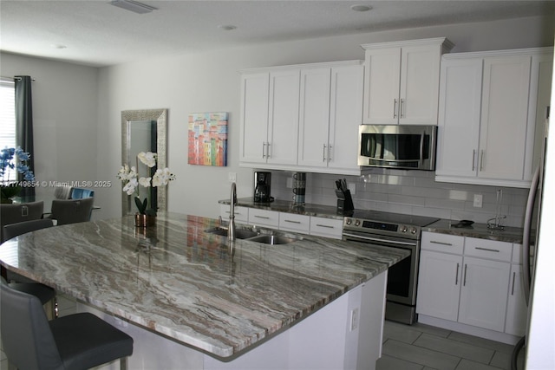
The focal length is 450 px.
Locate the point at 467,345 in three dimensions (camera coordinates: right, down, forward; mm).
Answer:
(1550, 1307, 3662)

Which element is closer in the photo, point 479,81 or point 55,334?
point 55,334

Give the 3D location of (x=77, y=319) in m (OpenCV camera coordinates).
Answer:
(-1.01, 0.68, 2.26)

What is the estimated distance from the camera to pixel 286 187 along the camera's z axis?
5402 mm

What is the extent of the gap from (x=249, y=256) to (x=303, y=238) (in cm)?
61

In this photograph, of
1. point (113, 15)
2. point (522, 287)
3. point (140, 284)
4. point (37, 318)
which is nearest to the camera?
point (37, 318)

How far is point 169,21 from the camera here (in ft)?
14.8

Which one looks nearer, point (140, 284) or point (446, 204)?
point (140, 284)

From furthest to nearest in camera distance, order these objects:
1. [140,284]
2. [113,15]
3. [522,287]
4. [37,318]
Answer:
[113,15], [522,287], [140,284], [37,318]

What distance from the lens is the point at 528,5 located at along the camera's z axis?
3631 mm

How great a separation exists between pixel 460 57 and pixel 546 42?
743 mm

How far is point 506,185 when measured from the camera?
374 cm

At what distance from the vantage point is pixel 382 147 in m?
4.22

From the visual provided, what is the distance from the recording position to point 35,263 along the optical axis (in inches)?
95.0

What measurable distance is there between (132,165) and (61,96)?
1.54 m

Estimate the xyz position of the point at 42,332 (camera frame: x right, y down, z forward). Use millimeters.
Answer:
(-932, 586, 1787)

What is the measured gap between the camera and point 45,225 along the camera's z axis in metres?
3.54

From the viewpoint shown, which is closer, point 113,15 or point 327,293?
point 327,293

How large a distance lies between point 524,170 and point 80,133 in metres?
6.47

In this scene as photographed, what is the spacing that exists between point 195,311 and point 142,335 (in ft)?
2.08

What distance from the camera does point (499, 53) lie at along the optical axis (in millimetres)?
3713

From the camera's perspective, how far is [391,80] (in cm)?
417

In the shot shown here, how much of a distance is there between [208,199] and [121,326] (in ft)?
12.5
